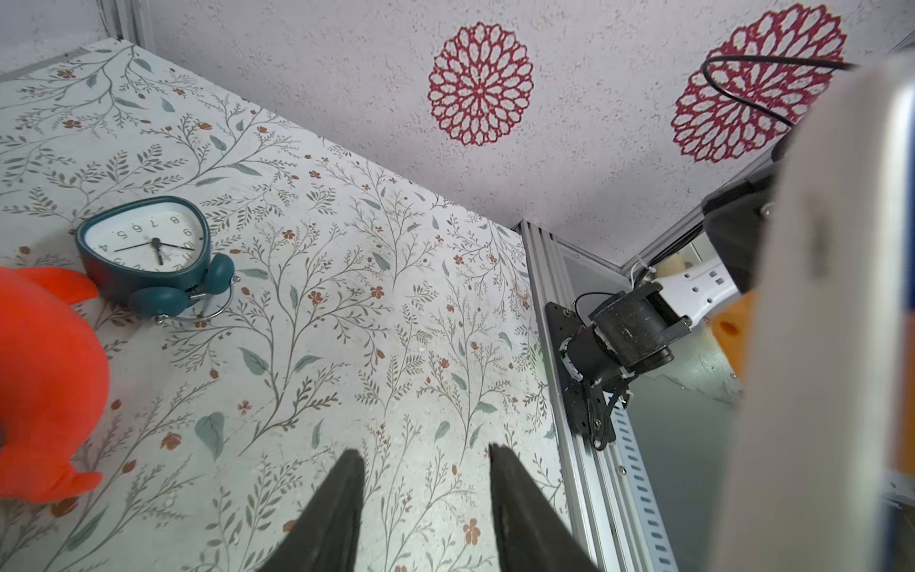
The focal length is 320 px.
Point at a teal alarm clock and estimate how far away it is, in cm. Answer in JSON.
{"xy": [154, 270], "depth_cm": 25.0}
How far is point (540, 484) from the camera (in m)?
0.339
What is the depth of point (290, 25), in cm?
48.8
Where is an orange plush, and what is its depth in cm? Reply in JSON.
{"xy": [71, 350], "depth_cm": 20.0}
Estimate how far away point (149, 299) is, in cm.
24.6
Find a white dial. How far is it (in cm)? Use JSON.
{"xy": [150, 239], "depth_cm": 26.0}
